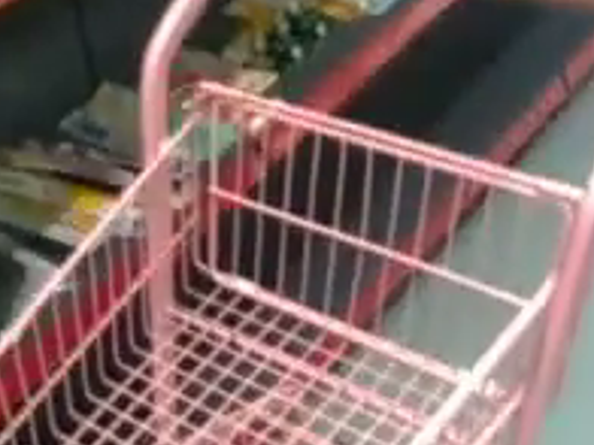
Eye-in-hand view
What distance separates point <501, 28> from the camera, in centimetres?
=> Roughly 224.2 centimetres.
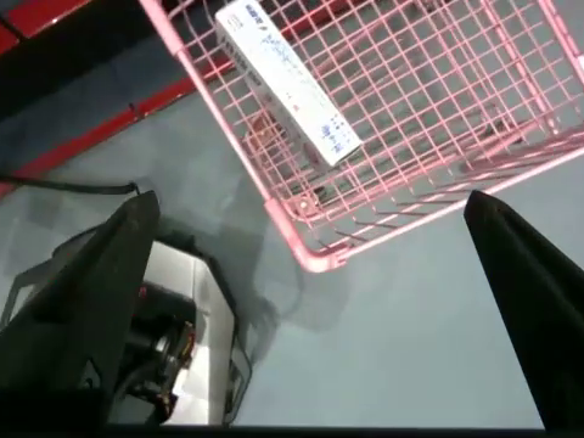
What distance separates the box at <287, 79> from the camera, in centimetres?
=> Roughly 42.1 centimetres.
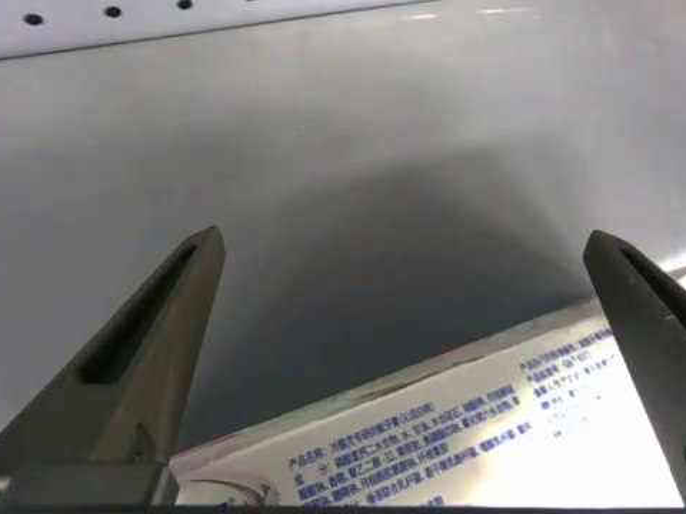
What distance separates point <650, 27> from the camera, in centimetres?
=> Roughly 22.2 centimetres.
